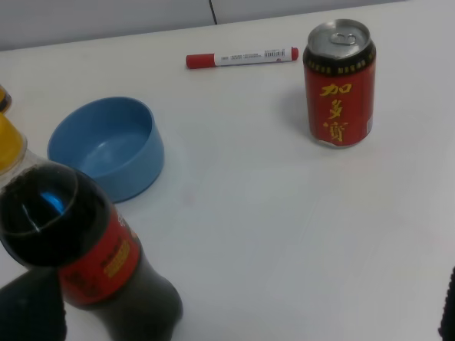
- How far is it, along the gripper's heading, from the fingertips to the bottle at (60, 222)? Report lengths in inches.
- Around 4.8 in.
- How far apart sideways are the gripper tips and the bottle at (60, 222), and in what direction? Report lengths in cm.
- Left by 9.6 cm.
